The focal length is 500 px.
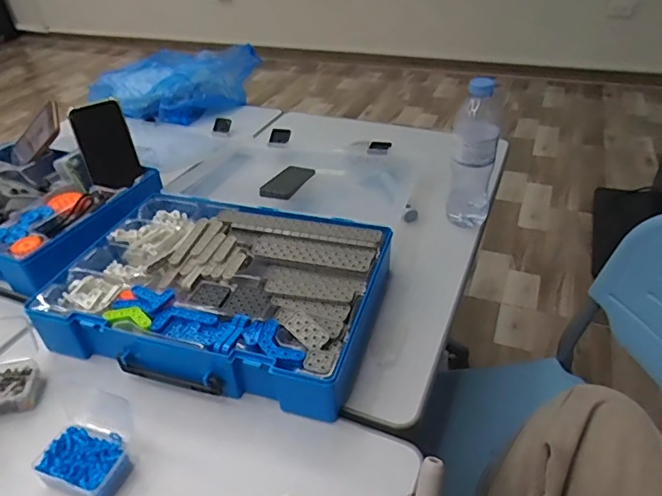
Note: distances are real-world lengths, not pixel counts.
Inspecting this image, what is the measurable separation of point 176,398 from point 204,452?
0.070 meters

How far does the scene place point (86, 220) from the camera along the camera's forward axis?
2.270 ft

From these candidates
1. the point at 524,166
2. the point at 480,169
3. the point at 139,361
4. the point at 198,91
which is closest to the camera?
the point at 139,361

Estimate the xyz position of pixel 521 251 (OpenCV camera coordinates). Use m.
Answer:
(0.653, 0.012, 1.720)

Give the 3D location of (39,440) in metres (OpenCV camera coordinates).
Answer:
(-0.286, 0.188, 0.489)

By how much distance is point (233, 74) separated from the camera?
1.184m

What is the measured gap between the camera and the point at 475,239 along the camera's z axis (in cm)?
74.2

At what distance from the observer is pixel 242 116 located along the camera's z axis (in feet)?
3.621

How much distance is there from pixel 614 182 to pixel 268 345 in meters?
2.225

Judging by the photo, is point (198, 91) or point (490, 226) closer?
point (198, 91)

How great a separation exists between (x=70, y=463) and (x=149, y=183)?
432 mm

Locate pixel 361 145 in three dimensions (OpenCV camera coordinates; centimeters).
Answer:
(5.5, -18.5, 91.1)

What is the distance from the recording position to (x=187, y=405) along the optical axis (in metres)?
0.518

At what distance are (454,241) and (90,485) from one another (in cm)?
54.6

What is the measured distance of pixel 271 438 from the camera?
486mm

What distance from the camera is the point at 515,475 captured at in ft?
1.757

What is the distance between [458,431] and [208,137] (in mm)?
734

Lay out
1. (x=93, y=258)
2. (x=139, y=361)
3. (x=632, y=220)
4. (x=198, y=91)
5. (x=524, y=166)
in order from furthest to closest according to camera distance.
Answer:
(x=524, y=166)
(x=632, y=220)
(x=198, y=91)
(x=93, y=258)
(x=139, y=361)

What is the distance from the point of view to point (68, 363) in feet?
1.866

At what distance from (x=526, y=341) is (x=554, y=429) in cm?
92.0

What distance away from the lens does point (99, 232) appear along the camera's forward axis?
0.693m

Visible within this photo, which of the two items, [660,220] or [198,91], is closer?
[660,220]

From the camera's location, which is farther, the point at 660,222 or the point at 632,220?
the point at 632,220
